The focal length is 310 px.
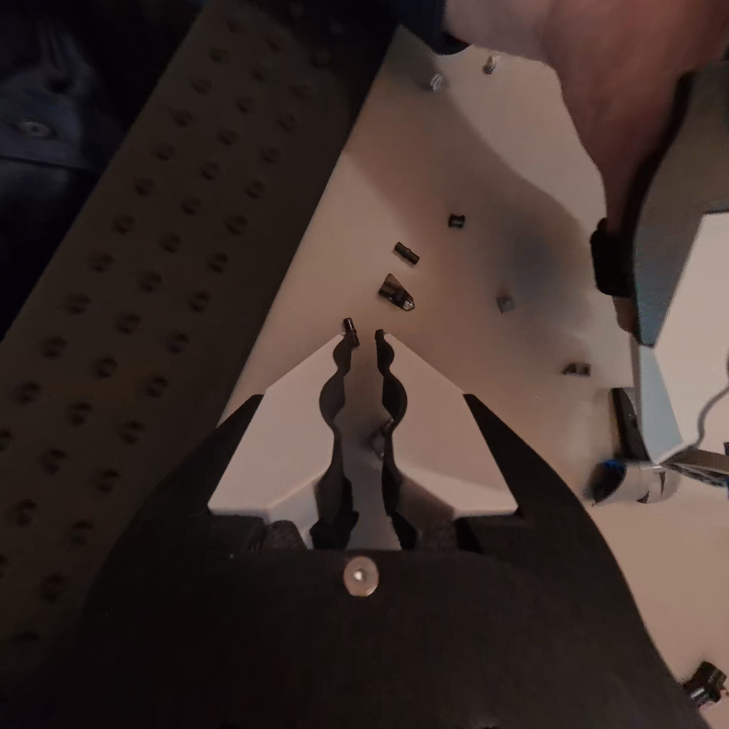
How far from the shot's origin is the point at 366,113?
0.635 ft

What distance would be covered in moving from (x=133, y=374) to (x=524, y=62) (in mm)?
312

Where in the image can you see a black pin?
[351,330]

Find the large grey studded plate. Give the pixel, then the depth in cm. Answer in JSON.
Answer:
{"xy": [158, 256], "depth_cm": 14.7}

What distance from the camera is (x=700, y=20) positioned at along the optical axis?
0.272ft

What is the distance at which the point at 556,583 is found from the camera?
2.05 inches

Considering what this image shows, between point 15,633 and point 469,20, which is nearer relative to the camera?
point 15,633

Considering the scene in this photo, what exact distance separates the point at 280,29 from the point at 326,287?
145 mm

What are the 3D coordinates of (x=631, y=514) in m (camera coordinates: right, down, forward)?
(0.154, 0.086, 0.176)

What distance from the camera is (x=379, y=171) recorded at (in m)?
0.189

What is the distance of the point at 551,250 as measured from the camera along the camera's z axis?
0.194 meters

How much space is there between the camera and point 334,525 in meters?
0.158

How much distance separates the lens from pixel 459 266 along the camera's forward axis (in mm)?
186

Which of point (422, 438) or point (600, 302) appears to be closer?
point (422, 438)

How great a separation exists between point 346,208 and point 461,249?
2.93 inches

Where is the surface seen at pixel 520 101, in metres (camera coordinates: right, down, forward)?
(0.106, -0.178, 0.207)

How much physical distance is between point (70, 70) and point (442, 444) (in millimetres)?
277

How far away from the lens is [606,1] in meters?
0.099

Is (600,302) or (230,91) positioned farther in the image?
(600,302)
